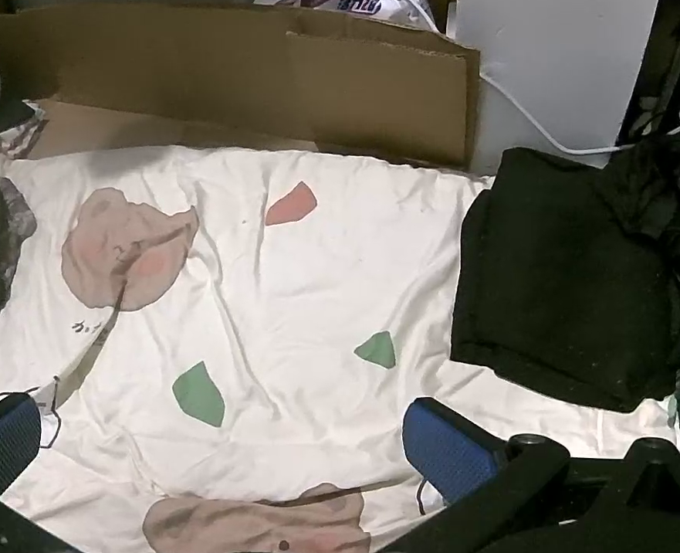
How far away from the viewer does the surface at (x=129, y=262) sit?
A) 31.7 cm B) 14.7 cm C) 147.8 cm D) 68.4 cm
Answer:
D
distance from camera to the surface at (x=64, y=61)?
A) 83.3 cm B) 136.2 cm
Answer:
A
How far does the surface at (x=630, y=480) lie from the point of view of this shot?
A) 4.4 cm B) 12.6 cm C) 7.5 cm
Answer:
C
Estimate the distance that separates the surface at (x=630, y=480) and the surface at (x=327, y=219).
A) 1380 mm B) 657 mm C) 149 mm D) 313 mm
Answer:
B
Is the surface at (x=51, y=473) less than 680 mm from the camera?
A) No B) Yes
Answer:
B
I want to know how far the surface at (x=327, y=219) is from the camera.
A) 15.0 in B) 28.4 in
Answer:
B
